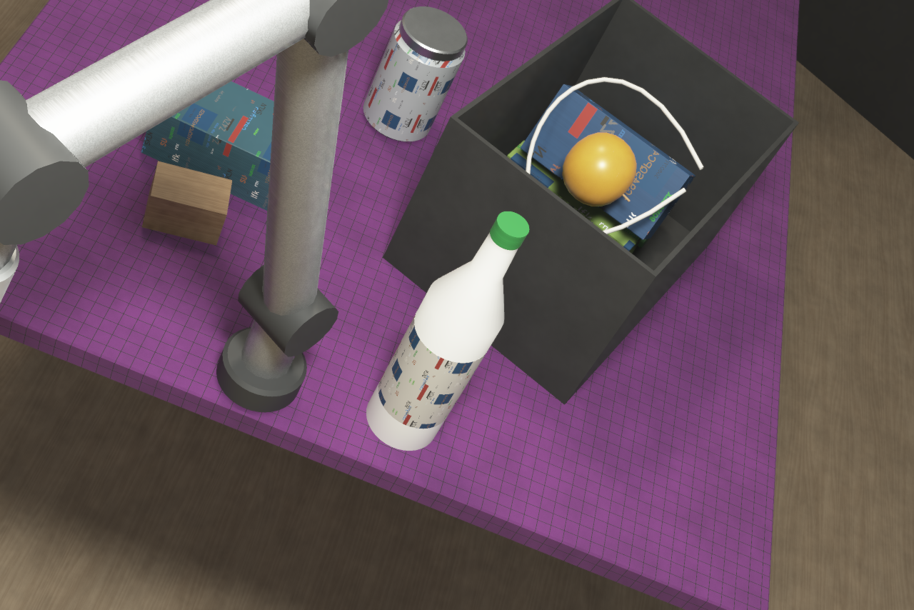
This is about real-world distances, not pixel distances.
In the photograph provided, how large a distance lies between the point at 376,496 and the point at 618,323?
107.1cm

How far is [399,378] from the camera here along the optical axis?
130.4 centimetres

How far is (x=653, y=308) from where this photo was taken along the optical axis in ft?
5.345

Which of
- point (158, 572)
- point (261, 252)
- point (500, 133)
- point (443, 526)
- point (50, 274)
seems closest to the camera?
point (50, 274)

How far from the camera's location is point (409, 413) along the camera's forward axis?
132.1 cm

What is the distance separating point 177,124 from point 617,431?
576mm

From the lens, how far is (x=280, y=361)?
129.9 cm

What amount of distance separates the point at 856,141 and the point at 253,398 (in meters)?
2.677

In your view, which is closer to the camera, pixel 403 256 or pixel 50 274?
pixel 50 274

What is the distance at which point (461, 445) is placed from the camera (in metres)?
1.395

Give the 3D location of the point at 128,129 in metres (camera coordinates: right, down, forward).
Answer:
(-0.193, -0.103, 0.803)

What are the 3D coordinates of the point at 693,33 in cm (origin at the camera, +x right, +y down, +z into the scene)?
(35.5, -40.6, 204.7)

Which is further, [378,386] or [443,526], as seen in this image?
[443,526]

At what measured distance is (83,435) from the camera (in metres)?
2.233

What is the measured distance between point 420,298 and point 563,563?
41.10 inches

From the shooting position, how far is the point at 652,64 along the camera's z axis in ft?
5.415

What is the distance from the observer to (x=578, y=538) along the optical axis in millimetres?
1374
